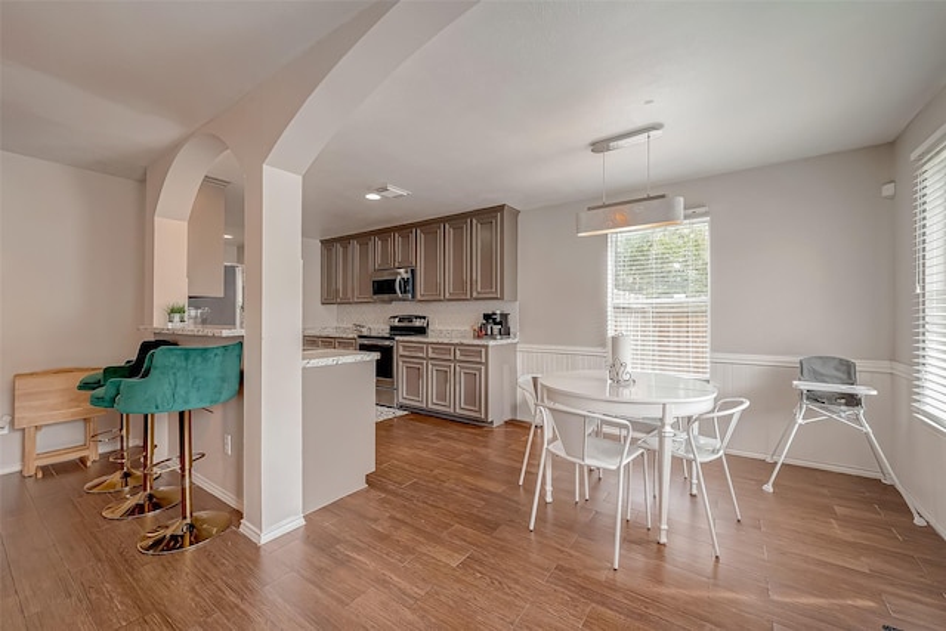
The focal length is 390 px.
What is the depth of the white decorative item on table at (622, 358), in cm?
264.5
